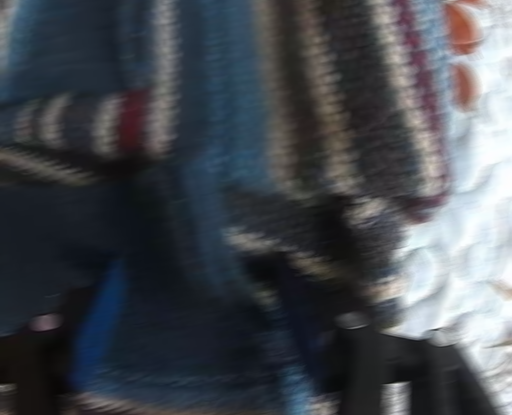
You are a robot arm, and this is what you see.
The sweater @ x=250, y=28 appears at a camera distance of 11 cm.
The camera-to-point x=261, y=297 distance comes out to 11 cm.
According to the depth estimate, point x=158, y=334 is 11 cm from the camera.
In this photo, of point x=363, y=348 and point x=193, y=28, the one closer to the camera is point x=363, y=348.
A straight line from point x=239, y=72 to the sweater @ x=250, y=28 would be 2 cm long.
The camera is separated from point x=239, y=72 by 11 cm.
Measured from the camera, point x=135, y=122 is 11 cm away.
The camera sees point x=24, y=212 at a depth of 13 cm.
